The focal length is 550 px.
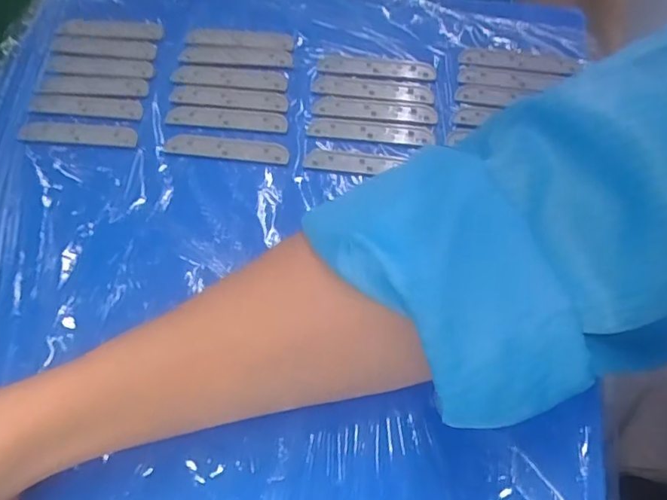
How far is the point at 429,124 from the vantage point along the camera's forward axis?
33.8 centimetres

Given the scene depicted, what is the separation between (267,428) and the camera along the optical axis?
0.250m

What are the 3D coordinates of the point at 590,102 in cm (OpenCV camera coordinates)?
(9.9, -5.7, 20.6)

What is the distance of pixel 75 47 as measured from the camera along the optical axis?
407 mm

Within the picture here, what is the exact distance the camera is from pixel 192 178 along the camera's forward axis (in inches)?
13.33

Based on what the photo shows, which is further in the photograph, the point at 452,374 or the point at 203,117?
the point at 203,117

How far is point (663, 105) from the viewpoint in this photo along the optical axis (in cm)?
19.4

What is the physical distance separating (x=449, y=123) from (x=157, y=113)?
7.41 inches

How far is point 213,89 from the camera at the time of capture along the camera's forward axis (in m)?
0.373

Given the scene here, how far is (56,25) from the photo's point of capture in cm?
42.0

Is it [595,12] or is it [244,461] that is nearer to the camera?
[244,461]

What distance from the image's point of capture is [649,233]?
0.618ft

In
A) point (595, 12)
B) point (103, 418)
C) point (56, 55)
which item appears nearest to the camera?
point (103, 418)

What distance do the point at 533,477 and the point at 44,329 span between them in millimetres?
251

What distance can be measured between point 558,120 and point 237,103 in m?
0.216

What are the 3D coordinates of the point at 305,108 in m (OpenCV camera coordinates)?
(-0.018, -0.091, 0.359)

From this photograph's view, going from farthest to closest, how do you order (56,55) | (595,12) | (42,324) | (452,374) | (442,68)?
(595,12), (56,55), (442,68), (42,324), (452,374)

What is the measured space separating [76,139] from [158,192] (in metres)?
0.077

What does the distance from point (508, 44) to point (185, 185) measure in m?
0.231

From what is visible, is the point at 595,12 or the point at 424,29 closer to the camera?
the point at 424,29

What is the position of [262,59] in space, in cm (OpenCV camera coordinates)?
(-4.8, -13.1, 38.2)

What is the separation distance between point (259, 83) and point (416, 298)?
23.9 centimetres

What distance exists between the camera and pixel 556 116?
0.215 m
